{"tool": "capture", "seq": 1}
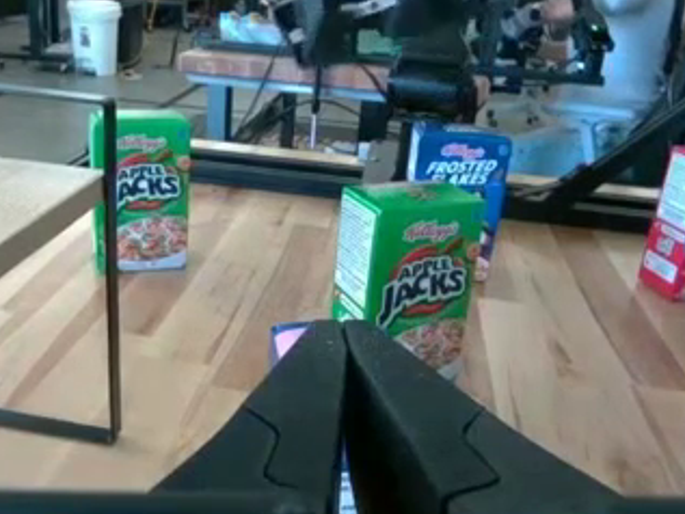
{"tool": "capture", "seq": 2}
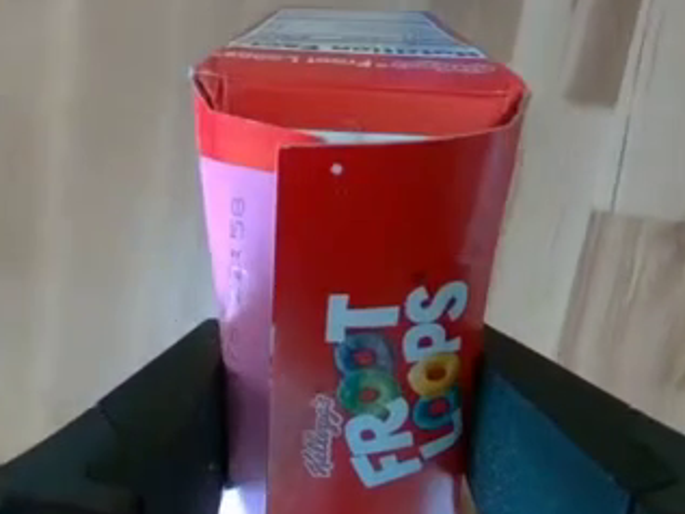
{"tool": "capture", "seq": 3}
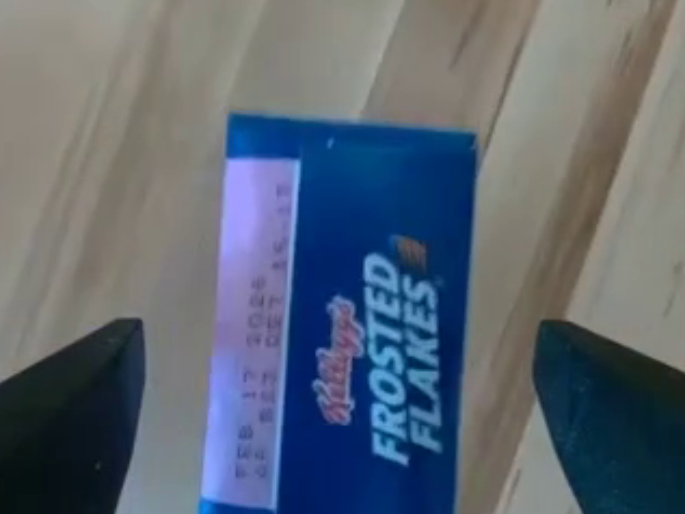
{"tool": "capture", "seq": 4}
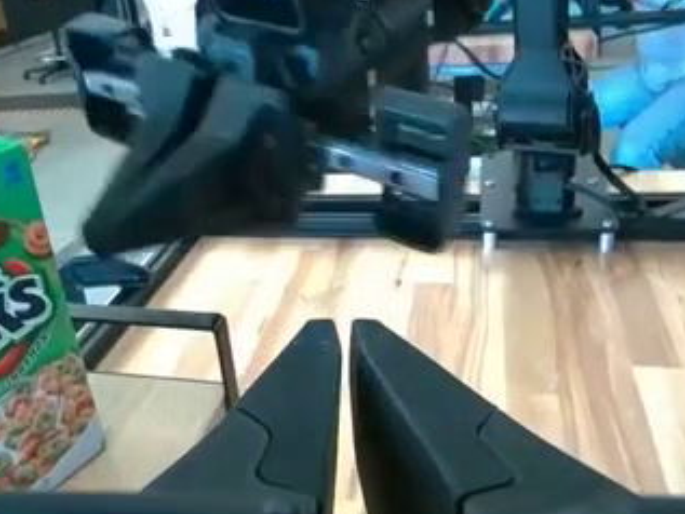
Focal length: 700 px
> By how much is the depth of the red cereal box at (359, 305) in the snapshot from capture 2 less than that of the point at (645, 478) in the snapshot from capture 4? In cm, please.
34.5
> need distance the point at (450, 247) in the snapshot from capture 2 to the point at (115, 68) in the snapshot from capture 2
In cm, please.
23.5
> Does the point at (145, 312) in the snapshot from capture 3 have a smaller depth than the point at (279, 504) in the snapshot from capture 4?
No
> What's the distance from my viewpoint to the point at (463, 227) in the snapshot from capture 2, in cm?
8.4
